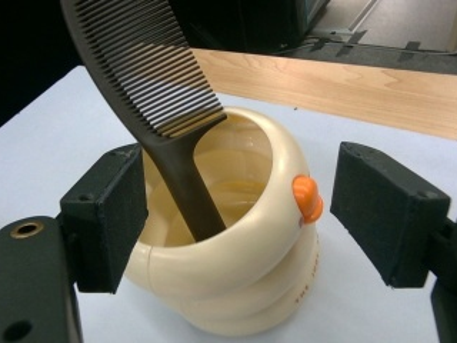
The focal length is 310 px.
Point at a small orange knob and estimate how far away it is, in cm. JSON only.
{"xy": [307, 197], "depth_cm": 12.6}
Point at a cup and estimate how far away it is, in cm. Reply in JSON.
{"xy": [232, 279], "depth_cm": 11.9}
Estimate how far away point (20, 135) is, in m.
0.425
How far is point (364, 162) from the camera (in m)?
0.091
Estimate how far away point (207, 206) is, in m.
0.167
